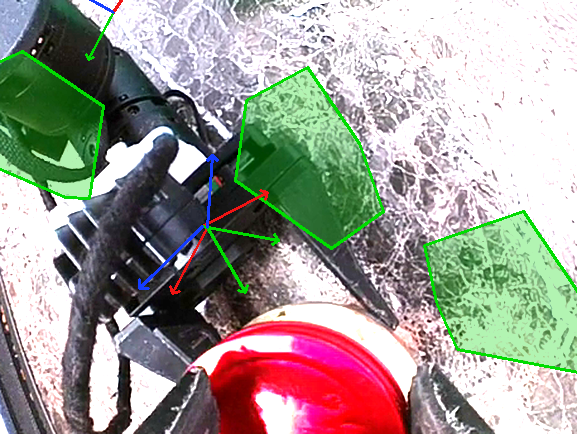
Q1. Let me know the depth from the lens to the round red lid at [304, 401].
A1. Roughly 9.0 centimetres.

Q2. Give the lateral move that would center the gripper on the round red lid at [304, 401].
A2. 0.2 centimetres left.

